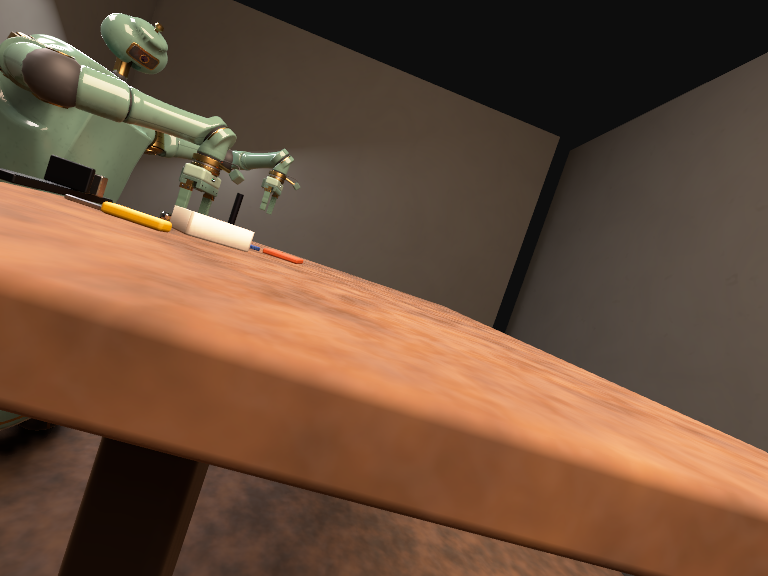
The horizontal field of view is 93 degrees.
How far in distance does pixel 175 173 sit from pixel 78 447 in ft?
7.186

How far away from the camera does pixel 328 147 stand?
2.903m

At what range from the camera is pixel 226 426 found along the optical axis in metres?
0.159

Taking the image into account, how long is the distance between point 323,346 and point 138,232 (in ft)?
1.230

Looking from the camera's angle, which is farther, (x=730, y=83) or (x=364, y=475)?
(x=730, y=83)

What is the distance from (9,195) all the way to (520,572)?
1.789m

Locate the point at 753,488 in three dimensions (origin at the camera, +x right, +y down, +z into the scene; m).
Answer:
(0.219, 0.119, 0.215)

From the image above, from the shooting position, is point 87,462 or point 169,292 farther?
point 87,462

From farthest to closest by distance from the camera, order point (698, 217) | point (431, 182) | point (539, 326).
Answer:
point (431, 182) → point (539, 326) → point (698, 217)

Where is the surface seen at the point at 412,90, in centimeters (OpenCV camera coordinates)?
(23.1, -160.2, 293.9)

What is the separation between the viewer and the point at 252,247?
941mm

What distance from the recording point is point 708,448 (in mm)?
300

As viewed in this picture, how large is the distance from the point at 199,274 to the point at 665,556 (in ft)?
1.144

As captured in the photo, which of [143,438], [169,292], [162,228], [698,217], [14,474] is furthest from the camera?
[698,217]

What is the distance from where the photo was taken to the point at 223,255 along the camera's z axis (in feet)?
1.712

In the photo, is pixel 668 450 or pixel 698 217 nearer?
pixel 668 450

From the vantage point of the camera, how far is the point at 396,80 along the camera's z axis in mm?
2921

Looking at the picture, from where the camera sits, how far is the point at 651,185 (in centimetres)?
217.2

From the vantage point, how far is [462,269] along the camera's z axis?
10.127ft

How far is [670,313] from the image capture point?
1.775 meters

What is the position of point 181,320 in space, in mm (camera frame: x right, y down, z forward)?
(-91, 15, 163)

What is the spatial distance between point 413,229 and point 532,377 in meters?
2.722

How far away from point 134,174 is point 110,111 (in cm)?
256.2
